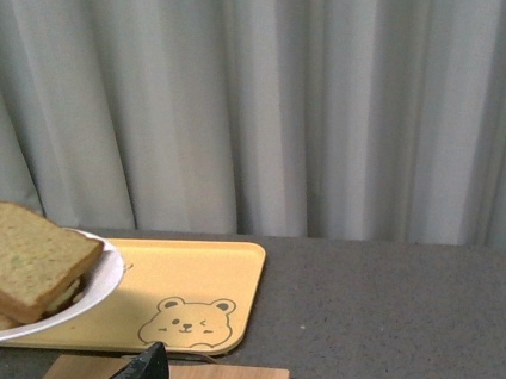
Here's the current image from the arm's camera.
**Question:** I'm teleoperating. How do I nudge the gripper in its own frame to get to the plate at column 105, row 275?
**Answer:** 202 mm left / 171 mm down / 290 mm forward.

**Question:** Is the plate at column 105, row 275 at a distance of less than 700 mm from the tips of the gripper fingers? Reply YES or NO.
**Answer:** YES.

